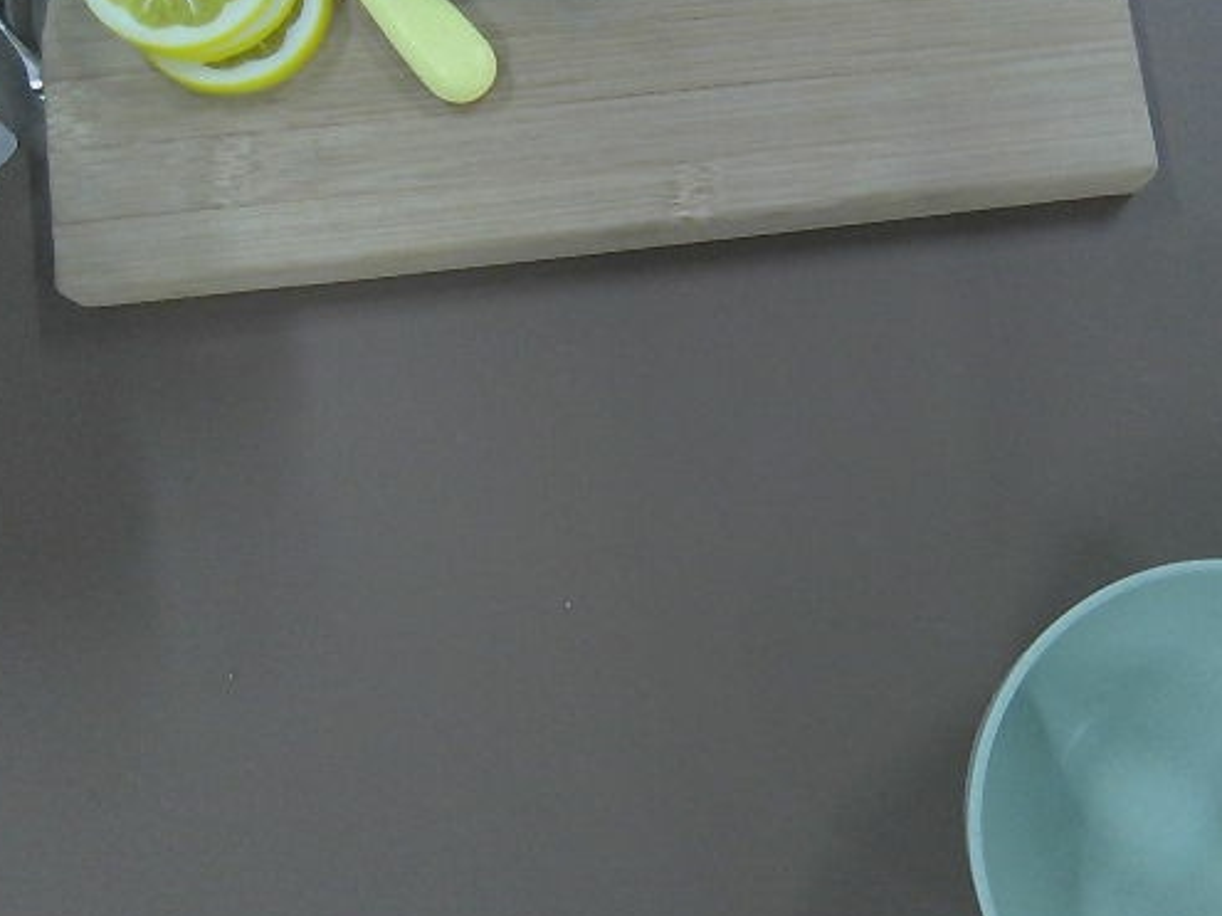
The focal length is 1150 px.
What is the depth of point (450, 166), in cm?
33.9
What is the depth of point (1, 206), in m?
0.347
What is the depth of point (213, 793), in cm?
33.0
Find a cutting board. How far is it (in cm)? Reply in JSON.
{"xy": [709, 82], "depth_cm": 34.6}
